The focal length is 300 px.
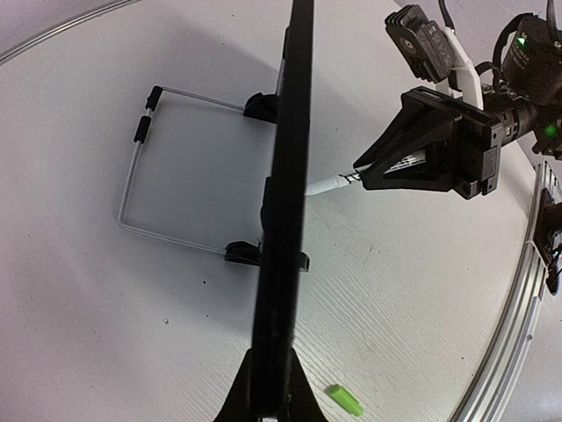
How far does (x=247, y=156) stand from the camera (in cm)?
29.8

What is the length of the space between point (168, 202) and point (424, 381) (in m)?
0.336

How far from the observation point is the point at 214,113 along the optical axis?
304mm

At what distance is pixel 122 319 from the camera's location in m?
0.211

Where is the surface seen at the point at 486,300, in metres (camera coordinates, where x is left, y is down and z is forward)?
(-0.306, 0.136, 0.342)

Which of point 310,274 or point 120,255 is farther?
point 310,274

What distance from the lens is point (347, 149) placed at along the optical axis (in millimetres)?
343

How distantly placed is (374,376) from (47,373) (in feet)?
0.999

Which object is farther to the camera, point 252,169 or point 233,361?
point 252,169

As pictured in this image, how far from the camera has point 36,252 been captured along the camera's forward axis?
20.2 cm

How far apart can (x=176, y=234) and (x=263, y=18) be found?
34.4 centimetres

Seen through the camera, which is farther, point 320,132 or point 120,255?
point 320,132

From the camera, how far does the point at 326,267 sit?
0.929 ft

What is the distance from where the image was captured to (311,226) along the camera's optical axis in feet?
0.961

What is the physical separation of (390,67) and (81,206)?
0.485 metres

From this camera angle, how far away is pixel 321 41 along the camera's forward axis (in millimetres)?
408

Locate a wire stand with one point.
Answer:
[132,176]

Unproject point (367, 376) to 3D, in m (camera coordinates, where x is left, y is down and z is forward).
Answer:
(-0.094, 0.171, 0.256)
